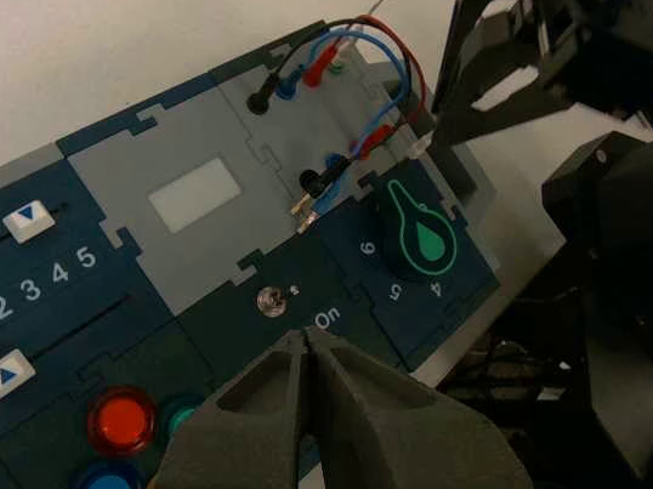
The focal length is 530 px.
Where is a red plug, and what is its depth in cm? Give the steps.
Pixel: (312, 75)
Edges: (308, 85), (330, 45)
Apparent size = sqrt((330 - 308)**2 + (85 - 45)**2) = 46 px
Physical size ~ 2.8 cm
Distance from the camera = focal length * physical size / apparent size = 530 * 2.8 / 46 = 32.3 cm
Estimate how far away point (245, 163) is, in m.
0.305
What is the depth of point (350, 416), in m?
0.094
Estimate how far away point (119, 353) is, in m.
0.255
